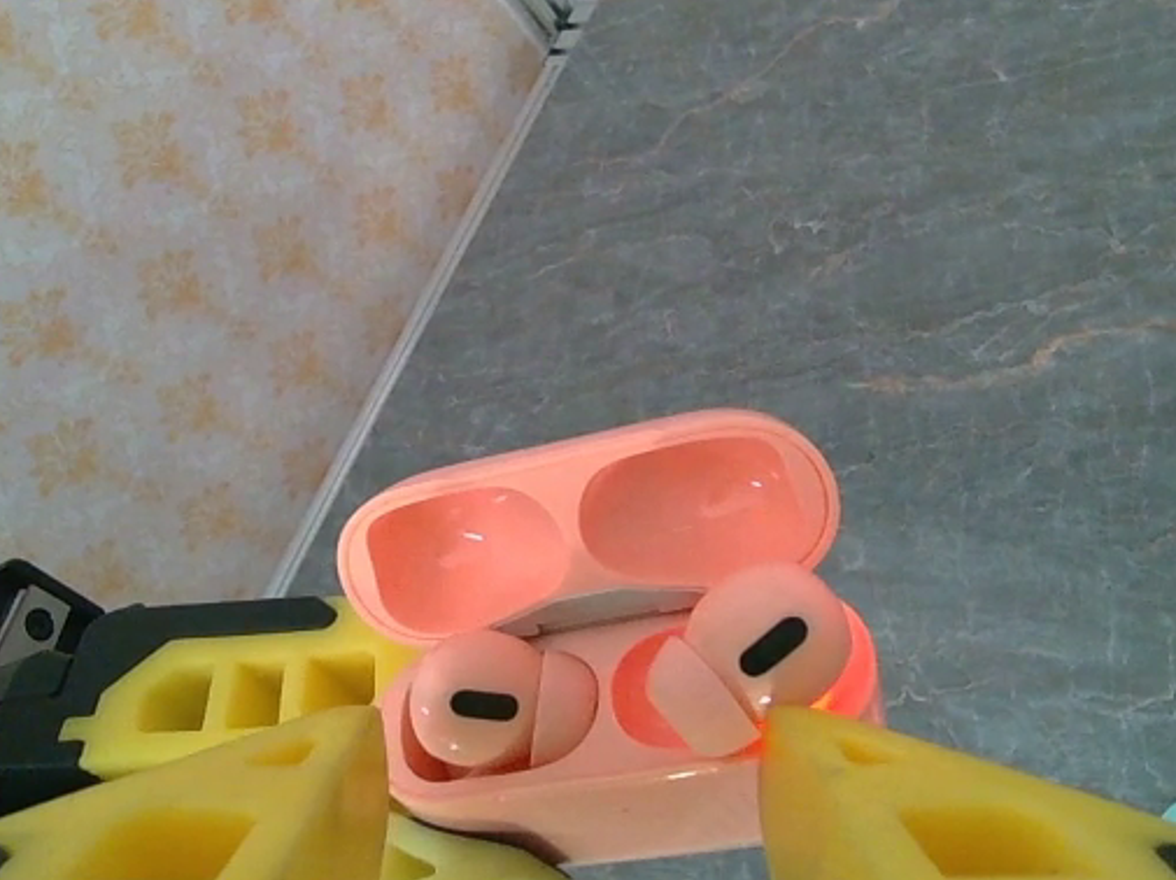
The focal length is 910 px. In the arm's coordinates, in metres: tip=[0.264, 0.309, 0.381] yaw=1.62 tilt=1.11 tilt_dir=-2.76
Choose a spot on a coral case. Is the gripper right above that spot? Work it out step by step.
Coral case: pixel (620, 799)
Where the gripper would land: (615, 760)
Gap right in the image ≈ -0.001 m
Gap up in the image ≈ -0.004 m
Image right, in the arm's axes = (cos(yaw), sin(yaw)) = (cos(1.62), sin(1.62)) = (-0.049, 0.999)
Image up, in the arm's axes = (-sin(yaw), cos(yaw)) = (-0.999, -0.049)
Move = gap right * image right + gap up * image up = -0.001 * (-0.049, 0.999) + (-0.004) * (-0.999, -0.049) = (0.004, -0.001) m
New position = tip + move = (0.264, 0.309) + (0.004, -0.001) = (0.268, 0.308) m
Length of the move = sqrt(0.004^2 + (-0.001)^2) = 0.004 m
Lined up (within 0.02 m)? 0.004 < 0.02, so yes
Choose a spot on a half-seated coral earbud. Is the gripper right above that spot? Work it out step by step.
Half-seated coral earbud: pixel (748, 648)
Where the gripper would land: (615, 760)
Gap right in the image ≈ 0.017 m
Gap up in the image ≈ 0.010 m
Image right, in the arm's axes = (cos(yaw), sin(yaw)) = (cos(1.62), sin(1.62)) = (-0.049, 0.999)
Image up, in the arm's axes = (-sin(yaw), cos(yaw)) = (-0.999, -0.049)
Move = gap right * image right + gap up * image up = 0.017 * (-0.049, 0.999) + 0.010 * (-0.999, -0.049) = (-0.011, 0.016) m
New position = tip + move = (0.264, 0.309) + (-0.011, 0.016) = (0.253, 0.325) m
Length of the move = sqrt((-0.011)^2 + 0.016^2) = 0.019 m
Lined up (within 0.02 m)? 0.019 < 0.02, so yes
